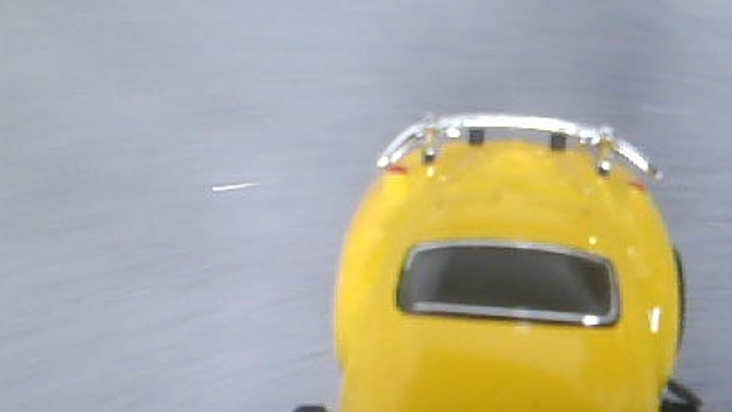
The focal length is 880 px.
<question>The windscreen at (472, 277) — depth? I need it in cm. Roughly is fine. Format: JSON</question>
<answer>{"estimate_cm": 12}</answer>
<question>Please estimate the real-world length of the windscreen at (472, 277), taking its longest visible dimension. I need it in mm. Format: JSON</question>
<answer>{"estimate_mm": 29}</answer>
